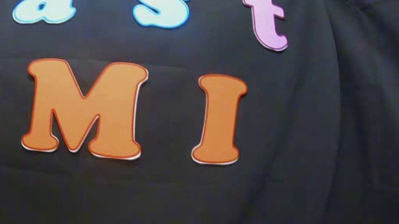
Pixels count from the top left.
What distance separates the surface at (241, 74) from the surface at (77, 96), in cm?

approx. 51.1 centimeters

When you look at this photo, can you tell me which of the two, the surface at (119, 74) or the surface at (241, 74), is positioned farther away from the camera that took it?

the surface at (241, 74)

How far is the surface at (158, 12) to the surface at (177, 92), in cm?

approx. 30.5 centimeters

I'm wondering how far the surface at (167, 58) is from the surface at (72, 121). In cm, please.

approx. 35.0 centimeters

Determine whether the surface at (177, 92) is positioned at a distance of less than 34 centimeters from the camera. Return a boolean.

false

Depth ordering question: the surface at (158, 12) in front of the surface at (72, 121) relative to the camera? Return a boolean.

false

